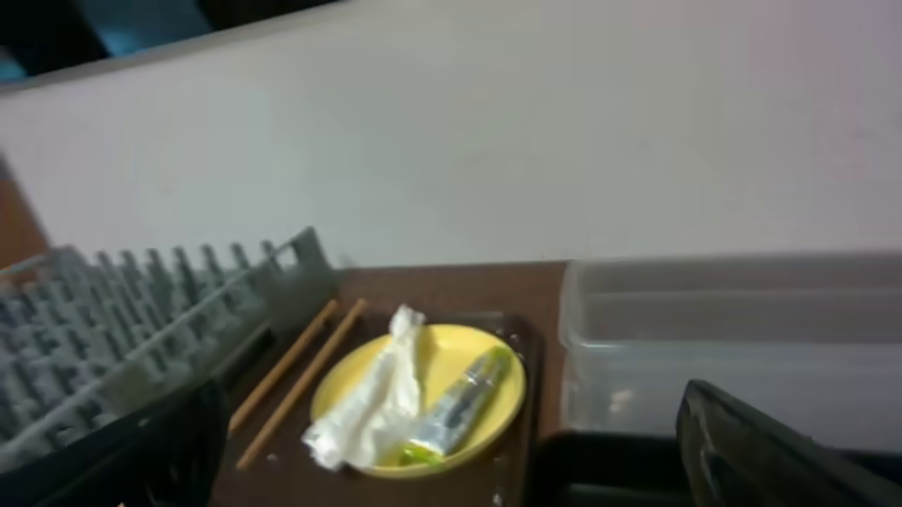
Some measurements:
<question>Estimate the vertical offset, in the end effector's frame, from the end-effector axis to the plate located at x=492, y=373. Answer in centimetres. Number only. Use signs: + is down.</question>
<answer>18</answer>
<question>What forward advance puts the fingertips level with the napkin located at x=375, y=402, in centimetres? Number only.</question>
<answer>23</answer>
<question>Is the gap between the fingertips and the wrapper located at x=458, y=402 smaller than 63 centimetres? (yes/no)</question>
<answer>Yes</answer>
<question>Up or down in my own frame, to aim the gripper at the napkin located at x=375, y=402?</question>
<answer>down</answer>
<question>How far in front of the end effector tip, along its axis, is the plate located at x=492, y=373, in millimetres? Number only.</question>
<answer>239</answer>
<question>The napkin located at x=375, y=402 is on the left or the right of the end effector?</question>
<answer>left</answer>
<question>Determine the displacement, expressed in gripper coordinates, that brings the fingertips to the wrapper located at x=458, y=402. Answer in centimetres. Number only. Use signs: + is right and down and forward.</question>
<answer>1, 18, 21</answer>
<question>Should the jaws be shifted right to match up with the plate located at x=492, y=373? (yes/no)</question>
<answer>Yes</answer>
